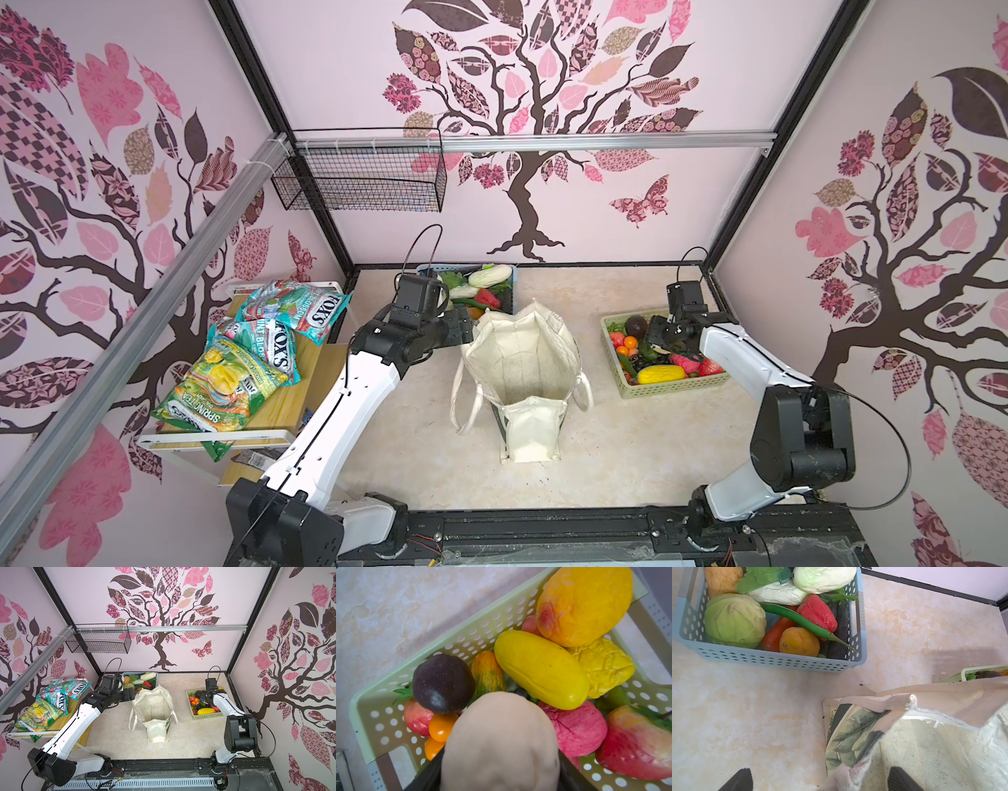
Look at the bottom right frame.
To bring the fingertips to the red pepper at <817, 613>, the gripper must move 0 inches to the right, 2 inches up and 10 inches forward.
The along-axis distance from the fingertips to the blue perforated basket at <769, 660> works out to 9 inches.
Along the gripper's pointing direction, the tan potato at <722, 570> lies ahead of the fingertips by 11 inches.
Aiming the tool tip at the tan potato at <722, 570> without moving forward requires 6 inches to the left and 4 inches up.
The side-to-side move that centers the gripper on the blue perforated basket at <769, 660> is 3 inches to the left.
